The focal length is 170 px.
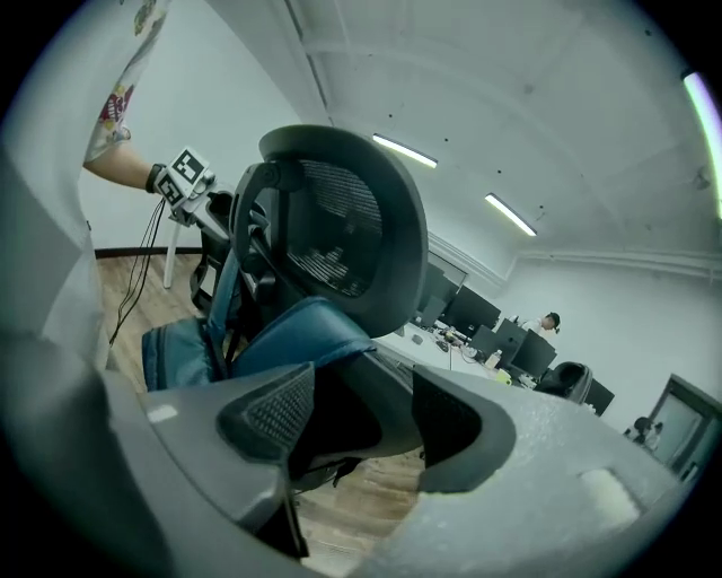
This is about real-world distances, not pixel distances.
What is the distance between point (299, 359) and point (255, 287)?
9.7 centimetres

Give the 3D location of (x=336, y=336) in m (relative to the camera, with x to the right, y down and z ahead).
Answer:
(-0.019, 0.039, 0.124)

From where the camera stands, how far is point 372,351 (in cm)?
12.3

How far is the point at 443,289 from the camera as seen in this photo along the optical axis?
135.5 cm

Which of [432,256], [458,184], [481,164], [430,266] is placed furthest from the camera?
[432,256]

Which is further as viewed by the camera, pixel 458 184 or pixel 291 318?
pixel 458 184

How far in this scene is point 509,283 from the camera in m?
3.101

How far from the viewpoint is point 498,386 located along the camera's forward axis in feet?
0.208

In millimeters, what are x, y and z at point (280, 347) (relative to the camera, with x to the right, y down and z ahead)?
(-70, 54, 134)

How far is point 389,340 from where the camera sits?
0.772 m

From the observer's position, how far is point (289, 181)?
147 mm

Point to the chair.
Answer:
(337, 225)

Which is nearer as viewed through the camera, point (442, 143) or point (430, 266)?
point (430, 266)

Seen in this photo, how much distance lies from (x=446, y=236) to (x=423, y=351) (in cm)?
299.0

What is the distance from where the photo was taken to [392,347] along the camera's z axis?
2.369 ft

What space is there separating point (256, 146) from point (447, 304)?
2991mm

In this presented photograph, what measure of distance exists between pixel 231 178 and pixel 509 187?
420.0cm

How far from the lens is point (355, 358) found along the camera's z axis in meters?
0.120
